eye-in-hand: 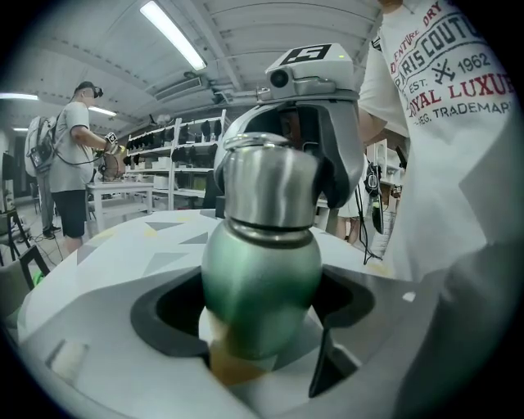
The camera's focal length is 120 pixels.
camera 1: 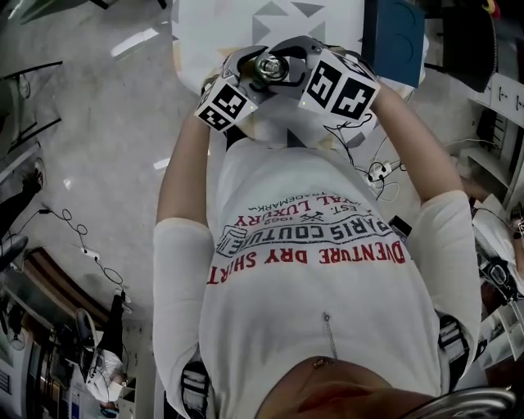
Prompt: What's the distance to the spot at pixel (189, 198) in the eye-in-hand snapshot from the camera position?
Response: I'd estimate 243cm.

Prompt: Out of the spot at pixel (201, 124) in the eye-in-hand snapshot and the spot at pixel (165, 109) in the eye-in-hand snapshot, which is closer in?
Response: That's the spot at pixel (201, 124) in the eye-in-hand snapshot.

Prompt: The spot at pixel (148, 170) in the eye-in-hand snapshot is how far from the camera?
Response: The camera is 209cm from the spot at pixel (148, 170) in the eye-in-hand snapshot.

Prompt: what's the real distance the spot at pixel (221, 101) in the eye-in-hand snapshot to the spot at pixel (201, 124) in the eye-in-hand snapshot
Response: Estimated: 91cm.

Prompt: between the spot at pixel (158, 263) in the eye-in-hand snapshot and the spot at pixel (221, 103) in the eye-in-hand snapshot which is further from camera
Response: Probably the spot at pixel (221, 103) in the eye-in-hand snapshot.

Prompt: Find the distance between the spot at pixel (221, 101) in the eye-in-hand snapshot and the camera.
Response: Somewhere near 212cm.

